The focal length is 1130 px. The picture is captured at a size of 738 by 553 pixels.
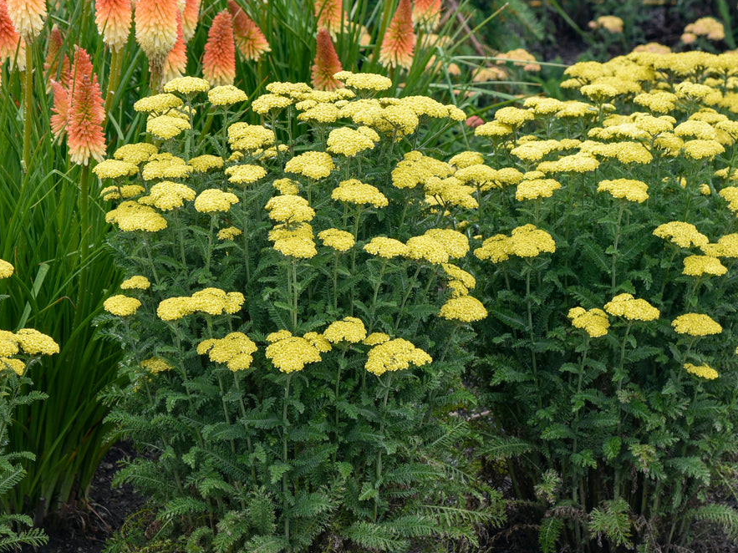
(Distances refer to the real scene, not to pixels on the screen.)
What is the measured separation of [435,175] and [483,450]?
1086 mm

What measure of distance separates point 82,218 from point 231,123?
651mm

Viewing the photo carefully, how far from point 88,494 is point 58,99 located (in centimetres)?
161

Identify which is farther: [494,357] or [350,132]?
[494,357]

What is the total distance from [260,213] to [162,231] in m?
0.31

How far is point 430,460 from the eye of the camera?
358 cm

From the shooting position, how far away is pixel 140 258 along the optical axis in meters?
3.46

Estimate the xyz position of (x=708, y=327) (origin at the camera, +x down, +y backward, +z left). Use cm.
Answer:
(17, -375, -113)

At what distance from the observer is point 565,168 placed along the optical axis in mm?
3855

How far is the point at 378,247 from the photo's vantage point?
329cm

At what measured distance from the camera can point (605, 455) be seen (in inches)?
157

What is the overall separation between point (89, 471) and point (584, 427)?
1.97m

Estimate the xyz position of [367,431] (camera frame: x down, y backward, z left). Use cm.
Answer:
(46, -333, 1)

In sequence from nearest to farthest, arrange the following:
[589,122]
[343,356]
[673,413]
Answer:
[343,356]
[673,413]
[589,122]

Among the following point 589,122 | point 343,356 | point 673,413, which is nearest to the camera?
point 343,356

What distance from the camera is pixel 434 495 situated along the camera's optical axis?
3742mm

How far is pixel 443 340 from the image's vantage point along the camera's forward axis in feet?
12.1

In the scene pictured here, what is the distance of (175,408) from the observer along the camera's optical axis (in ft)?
11.7

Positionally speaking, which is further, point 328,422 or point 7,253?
point 7,253

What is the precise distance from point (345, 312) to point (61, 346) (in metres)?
1.33

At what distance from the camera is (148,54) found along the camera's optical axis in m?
4.29

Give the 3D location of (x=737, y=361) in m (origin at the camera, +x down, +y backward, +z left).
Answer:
(0.31, -4.07, -1.33)

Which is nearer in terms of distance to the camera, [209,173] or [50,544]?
[209,173]
